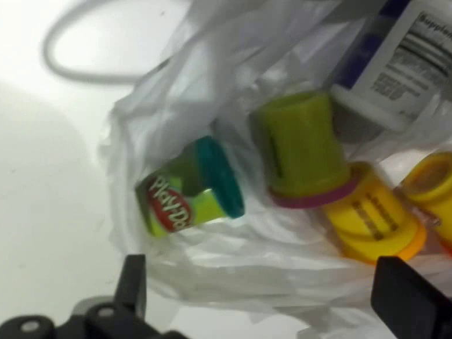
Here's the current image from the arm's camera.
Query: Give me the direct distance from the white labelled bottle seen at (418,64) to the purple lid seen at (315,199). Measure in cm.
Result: 8.1 centimetres.
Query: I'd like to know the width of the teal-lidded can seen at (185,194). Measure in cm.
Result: 4.0 centimetres.
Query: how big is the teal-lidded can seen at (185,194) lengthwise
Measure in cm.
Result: 5.7 centimetres.
